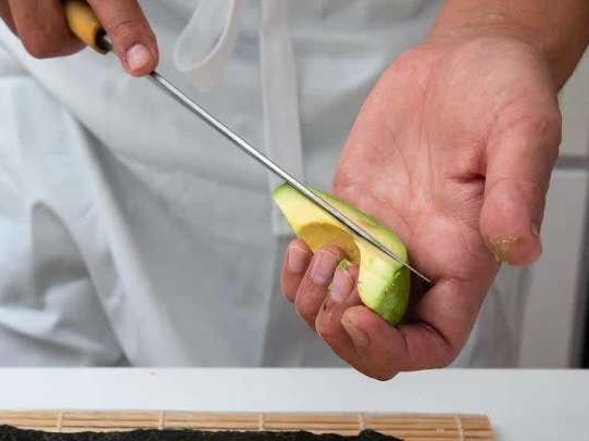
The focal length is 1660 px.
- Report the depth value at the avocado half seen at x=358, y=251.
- Somewhere near 75.7 centimetres.
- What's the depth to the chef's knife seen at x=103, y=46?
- That's 78.1 centimetres.
